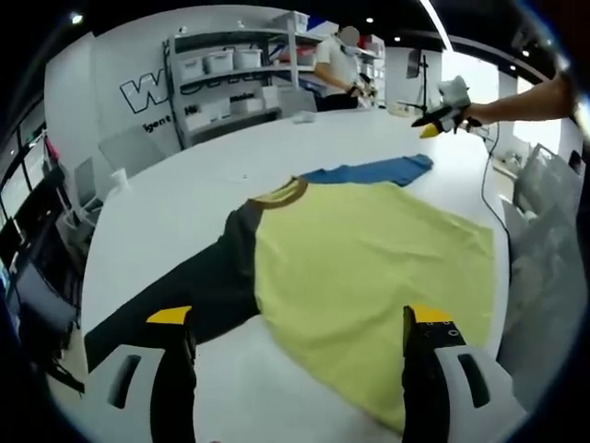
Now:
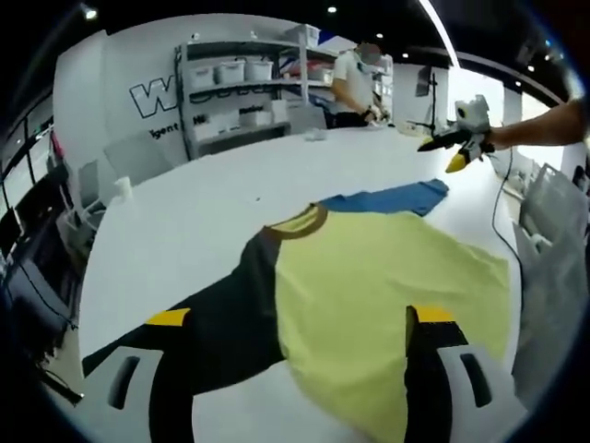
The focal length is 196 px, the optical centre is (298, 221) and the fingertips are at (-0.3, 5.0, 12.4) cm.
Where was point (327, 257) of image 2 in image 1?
[305, 222]
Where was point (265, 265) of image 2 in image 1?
[245, 230]
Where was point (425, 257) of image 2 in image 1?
[403, 222]
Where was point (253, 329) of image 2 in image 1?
[234, 287]
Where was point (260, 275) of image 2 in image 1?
[240, 239]
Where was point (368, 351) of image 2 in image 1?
[341, 307]
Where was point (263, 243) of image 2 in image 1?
[246, 212]
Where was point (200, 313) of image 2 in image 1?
[188, 277]
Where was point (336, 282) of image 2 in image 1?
[312, 245]
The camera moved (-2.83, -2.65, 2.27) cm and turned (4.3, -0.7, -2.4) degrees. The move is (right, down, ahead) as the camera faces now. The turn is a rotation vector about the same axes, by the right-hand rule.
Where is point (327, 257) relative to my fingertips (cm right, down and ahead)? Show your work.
Same point in image 1: (305, 222)
Lens distortion: small
Corrected for the turn = (305, 222) rotated by (-4.3, 0.7, 2.4) degrees = (307, 237)
Disparity in x = 307 - 327 = -20 px
Pixels from centre = 307 - 298 = 9 px
Depth = (focal length × move right - pixels from centre × move ahead) / disparity = (196 × (-2.83) - 9 × 2.27) / (-20) = (-554.68 - 20.43) / (-20) = -575.11 / (-20) = 28.8 cm
Right of the camera = (x - centre x) × depth / focal length = (327 - 298) × 28.8 / 196 = 4.3 cm
Down from the camera = (y - centre y) × depth / focal length = (257 - 221) × 28.8 / 196 = 5.3 cm
From the fingertips = (right, down, depth) - fingertips = (4.3, 5.3, 28.8) - (-0.3, 5.0, 12.4) = (4.6, 0.3, 16.4) cm
Between the fingers? no
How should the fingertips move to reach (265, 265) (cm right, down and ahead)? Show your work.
Same point in image 1: (245, 230)
Lens distortion: small
Corrected for the turn = (245, 230) rotated by (-4.3, 0.7, 2.4) degrees = (247, 243)
Disparity in y = 243 - 265 = -22 px
Pixels from centre = 243 - 221 = 22 px
Depth = (focal length × move down - pixels from centre × move ahead) / disparity = (196 × (-2.65) - 22 × 2.27) / (-22) = (-519.4 - 49.94) / (-22) = -569.34 / (-22) = 25.9 cm
Right of the camera ≈ -4.5 cm
Down from the camera ≈ 6.0 cm
From the fingertips = (right, down, depth) - fingertips = (-4.5, 6.0, 25.9) - (-0.3, 5.0, 12.4) = (-4.2, 1.0, 13.5) cm
Between the fingers? no
